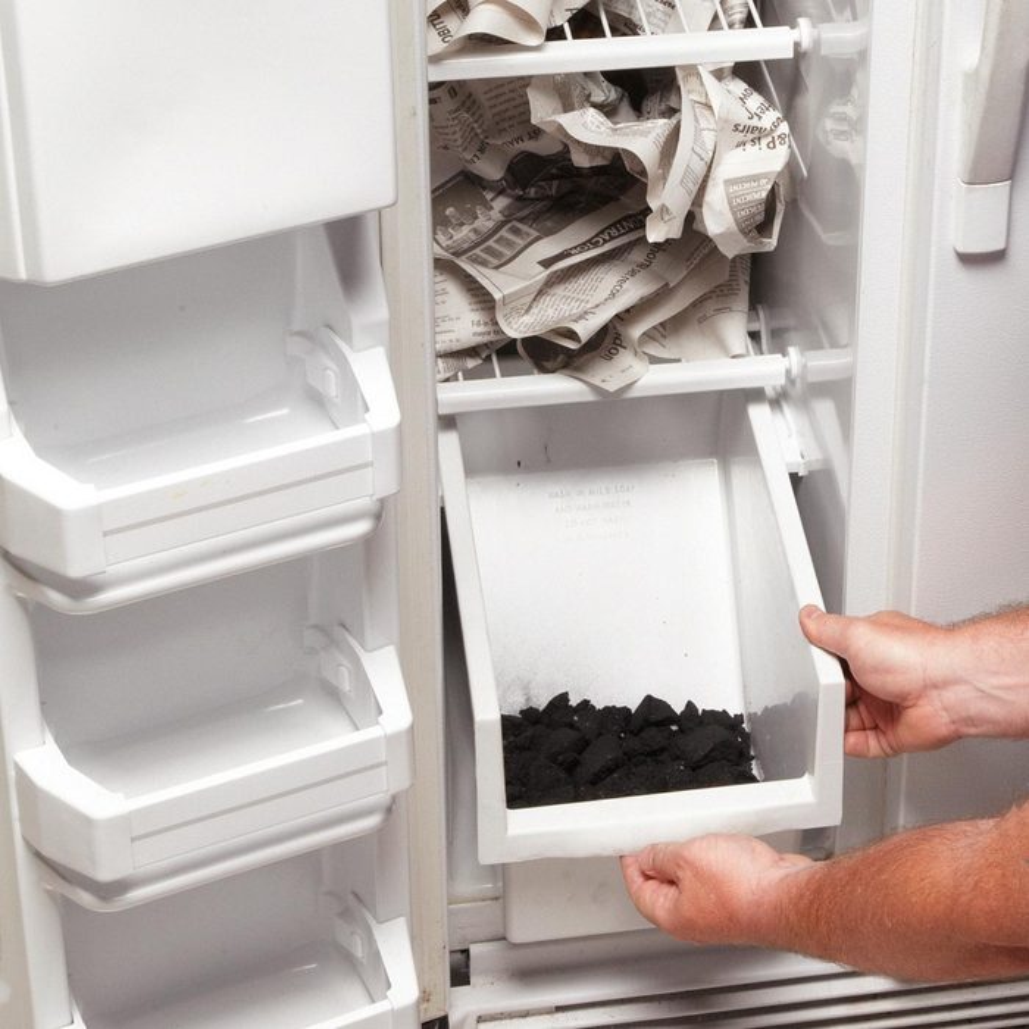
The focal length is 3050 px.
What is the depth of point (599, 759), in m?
2.429
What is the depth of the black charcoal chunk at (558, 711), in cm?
249.6
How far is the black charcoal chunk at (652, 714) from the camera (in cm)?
249.1
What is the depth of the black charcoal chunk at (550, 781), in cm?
241.5
